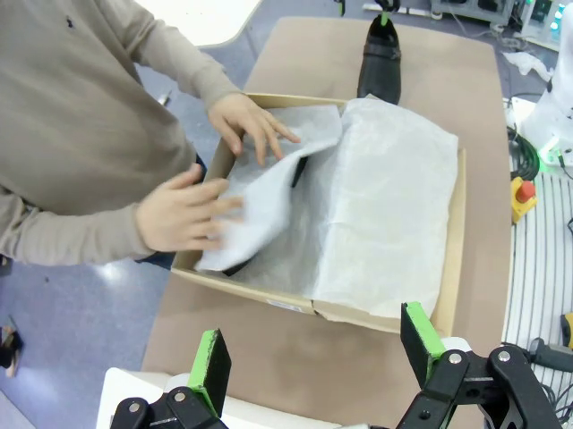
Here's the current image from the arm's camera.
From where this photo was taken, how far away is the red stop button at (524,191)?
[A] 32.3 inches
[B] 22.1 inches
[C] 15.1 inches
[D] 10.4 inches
[B] 22.1 inches
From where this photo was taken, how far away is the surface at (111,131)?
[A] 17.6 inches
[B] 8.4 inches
[A] 17.6 inches
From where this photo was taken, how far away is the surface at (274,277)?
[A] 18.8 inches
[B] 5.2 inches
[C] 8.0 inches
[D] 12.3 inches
[A] 18.8 inches
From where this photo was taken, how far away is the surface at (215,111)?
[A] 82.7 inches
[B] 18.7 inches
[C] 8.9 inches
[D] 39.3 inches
[B] 18.7 inches
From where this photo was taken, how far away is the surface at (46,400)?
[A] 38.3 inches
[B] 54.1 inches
[B] 54.1 inches
